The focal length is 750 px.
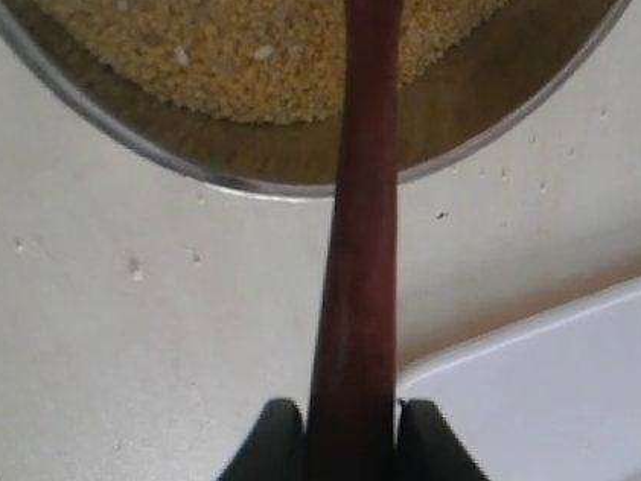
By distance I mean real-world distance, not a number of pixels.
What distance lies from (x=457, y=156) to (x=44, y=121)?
0.316 feet

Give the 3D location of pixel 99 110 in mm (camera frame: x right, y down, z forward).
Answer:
(-33, -20, 117)

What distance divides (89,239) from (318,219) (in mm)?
68

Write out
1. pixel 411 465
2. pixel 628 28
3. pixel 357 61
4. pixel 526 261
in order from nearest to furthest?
pixel 411 465
pixel 357 61
pixel 628 28
pixel 526 261

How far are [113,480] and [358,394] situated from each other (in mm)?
169

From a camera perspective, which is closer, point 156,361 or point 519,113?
point 519,113

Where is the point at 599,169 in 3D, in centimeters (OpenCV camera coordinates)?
(10.6, -2.7, 28.2)

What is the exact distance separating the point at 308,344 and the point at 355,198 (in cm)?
15.2

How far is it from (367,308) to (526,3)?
93 millimetres

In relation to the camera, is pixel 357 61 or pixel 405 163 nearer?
pixel 357 61

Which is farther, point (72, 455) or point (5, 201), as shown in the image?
point (72, 455)

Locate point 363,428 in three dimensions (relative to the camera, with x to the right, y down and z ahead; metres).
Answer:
(0.006, 0.026, 0.104)

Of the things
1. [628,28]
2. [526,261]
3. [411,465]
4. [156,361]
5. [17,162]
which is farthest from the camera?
[526,261]

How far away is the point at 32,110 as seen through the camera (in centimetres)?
17.7

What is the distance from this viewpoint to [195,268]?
0.220m

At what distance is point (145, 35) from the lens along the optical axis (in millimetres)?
134

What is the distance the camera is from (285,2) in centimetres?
14.8

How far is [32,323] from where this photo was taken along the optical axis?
205 mm

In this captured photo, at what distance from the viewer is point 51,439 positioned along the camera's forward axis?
0.227m

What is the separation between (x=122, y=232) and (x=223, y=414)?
8.2 cm

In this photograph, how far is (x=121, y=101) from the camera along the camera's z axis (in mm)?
127

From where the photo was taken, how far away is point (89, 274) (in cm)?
20.5

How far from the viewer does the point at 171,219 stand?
20.8 centimetres
